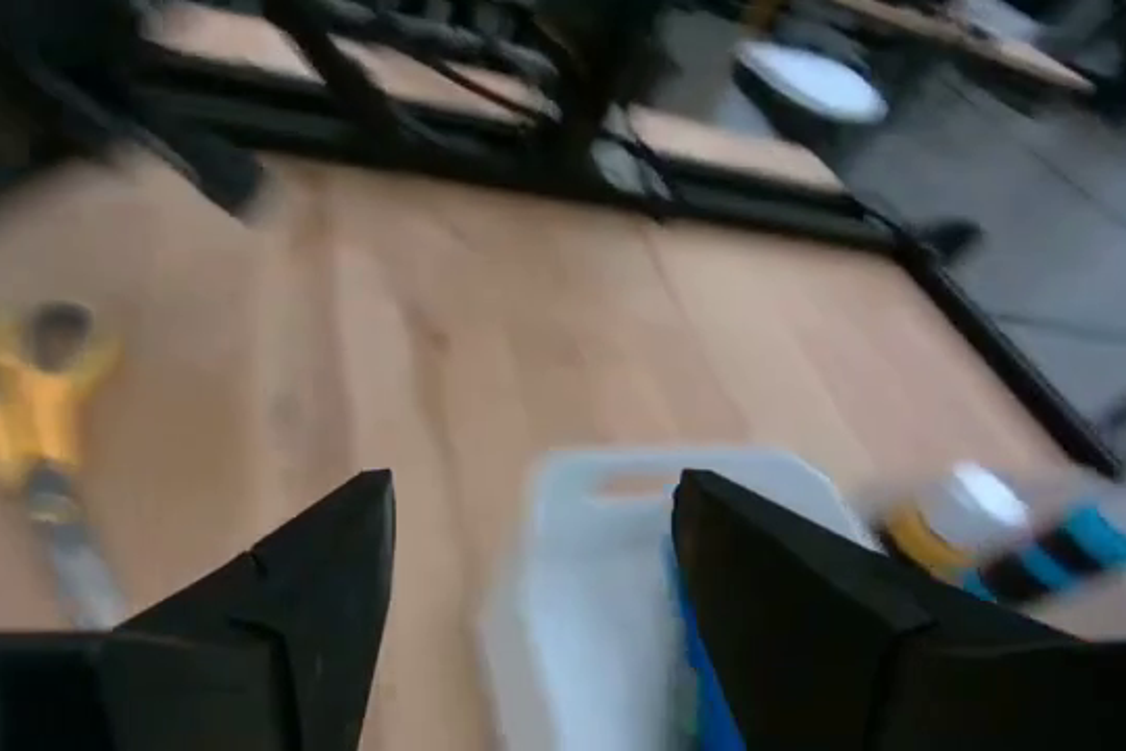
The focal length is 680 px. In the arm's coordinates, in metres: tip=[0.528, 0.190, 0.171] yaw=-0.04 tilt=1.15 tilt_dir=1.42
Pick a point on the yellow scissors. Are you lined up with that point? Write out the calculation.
Yellow scissors: at (5, 386)
Spot straight below the gripper: below the picture
Error right in the picture ≈ -0.157 m
Error up in the picture ≈ 0.112 m
Picture right, in the arm's axes = (cos(yaw), sin(yaw)) = (cos(-0.04), sin(-0.04)) = (0.999, -0.040)
Picture up, in the arm's axes = (-sin(yaw), cos(yaw)) = (0.040, 0.999)
Move = error right · picture right + error up · picture up = -0.157 · (0.999, -0.040) + 0.112 · (0.040, 0.999) = (-0.152, 0.118) m
Goal = tip + move = (0.528, 0.190) + (-0.152, 0.118) = (0.376, 0.308) m
Distance to move = √((-0.152)² + 0.118²) = 0.192 m
Lined up (within 0.02 m)? 0.192 ≥ 0.02, so no
